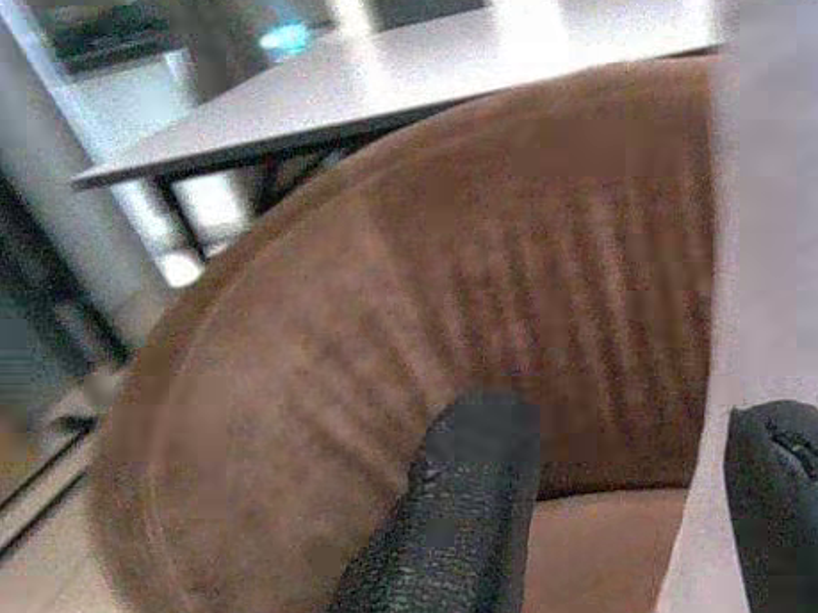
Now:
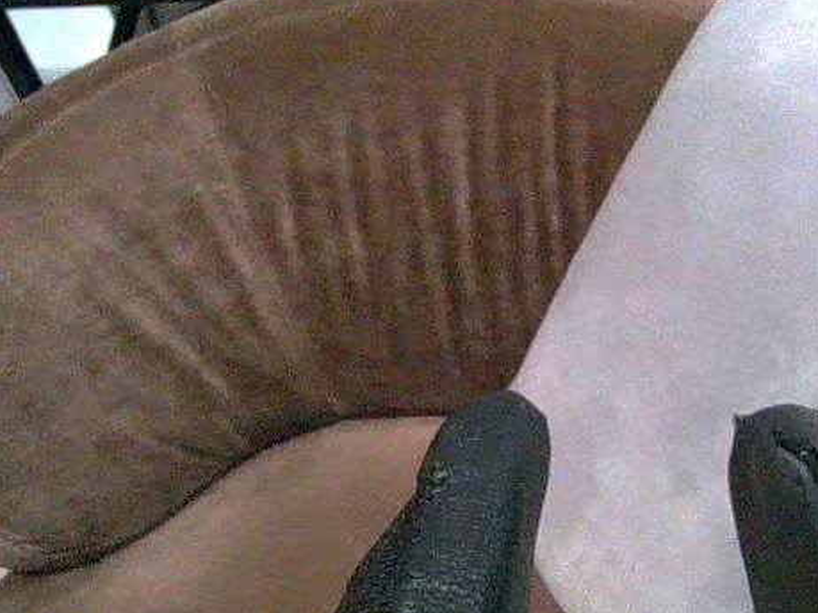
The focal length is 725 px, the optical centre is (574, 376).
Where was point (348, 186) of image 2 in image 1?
[506, 283]
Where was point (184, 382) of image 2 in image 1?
[372, 482]
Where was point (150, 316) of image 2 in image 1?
[342, 423]
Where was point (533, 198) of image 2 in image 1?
[681, 271]
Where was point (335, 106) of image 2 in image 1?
[490, 214]
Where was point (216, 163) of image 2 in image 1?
[389, 278]
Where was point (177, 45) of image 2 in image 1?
[349, 181]
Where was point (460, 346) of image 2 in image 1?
[623, 420]
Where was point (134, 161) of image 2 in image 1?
[322, 286]
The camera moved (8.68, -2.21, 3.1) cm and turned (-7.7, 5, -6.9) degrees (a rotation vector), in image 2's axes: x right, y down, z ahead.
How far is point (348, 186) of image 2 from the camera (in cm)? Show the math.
Match in image 1: (506, 283)
Lens distortion: small
Corrected for the turn = (506, 283) rotated by (7.7, -5, 6.9) degrees = (457, 168)
Parallax in x = 457 - 348 = 109 px
Pixels from centre = 457 - 574 = -117 px
Depth = (focal length · move right - pixels from centre · move ahead) / parallax = (725 · 8.68 - (-117) · 3.1) / 109 = (6293 - (-362.7)) / 109 = 6655.7 / 109 = 61.1 cm
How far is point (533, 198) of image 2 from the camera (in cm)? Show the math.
Match in image 1: (681, 271)
Lens distortion: small
Corrected for the turn = (681, 271) rotated by (7.7, -5, 6.9) degrees = (637, 181)
Parallax in x = 637 - 533 = 104 px
Pixels from centre = 637 - 574 = 63 px
Depth = (focal length · move right - pixels from centre · move ahead) / parallax = (725 · 8.68 - 63 · 3.1) / 104 = (6293 - 195.3) / 104 = 6097.7 / 104 = 58.6 cm
